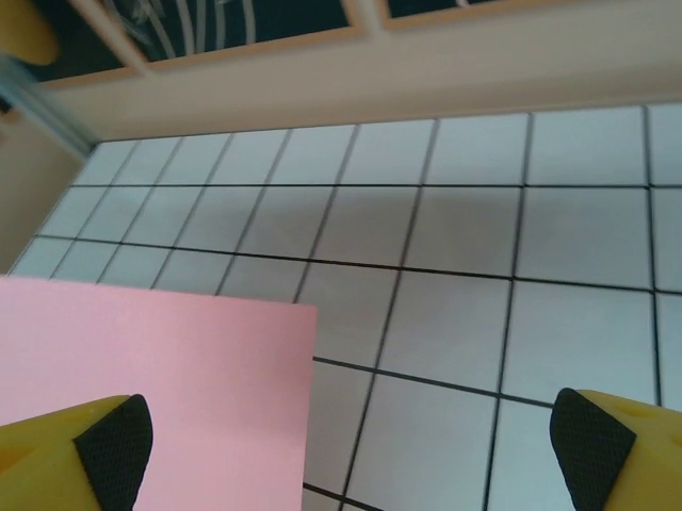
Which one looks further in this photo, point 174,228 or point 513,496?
point 174,228

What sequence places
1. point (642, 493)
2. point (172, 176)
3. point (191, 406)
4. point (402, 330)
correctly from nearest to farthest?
point (642, 493), point (191, 406), point (402, 330), point (172, 176)

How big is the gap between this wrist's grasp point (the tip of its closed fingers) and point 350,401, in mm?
273

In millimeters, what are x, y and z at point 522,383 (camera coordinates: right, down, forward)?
(136, 93, 313)

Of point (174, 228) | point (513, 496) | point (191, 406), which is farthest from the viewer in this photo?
point (174, 228)

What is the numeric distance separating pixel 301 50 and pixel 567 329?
402mm

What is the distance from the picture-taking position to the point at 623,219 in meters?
0.349

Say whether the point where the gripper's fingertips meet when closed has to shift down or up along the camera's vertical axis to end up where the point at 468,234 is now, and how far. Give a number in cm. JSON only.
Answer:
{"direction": "up", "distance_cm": 5.8}

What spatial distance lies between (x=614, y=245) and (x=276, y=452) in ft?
1.041

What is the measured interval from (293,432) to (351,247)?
0.920ft

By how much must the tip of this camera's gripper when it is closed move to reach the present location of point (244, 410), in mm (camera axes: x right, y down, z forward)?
(-41, 27, 78)

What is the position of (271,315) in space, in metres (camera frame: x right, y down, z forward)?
(-0.028, 0.022, 0.170)

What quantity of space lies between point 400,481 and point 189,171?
1.601ft

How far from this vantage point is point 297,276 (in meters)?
0.438

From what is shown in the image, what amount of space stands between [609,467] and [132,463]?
93mm

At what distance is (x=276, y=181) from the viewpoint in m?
0.525

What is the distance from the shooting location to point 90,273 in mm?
564

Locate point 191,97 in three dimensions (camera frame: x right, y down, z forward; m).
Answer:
(-0.214, -0.234, 0.601)

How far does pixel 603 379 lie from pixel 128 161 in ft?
2.286

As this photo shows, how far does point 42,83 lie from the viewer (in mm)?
675

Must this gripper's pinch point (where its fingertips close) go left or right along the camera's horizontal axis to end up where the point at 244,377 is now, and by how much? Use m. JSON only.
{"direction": "left", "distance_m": 0.041}

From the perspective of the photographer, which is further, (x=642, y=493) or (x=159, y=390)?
(x=159, y=390)

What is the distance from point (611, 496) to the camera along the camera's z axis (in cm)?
7.4

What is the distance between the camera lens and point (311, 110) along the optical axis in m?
0.555

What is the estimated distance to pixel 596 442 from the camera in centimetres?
7.8

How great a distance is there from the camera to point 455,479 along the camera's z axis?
0.297 metres

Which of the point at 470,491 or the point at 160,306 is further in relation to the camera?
the point at 470,491
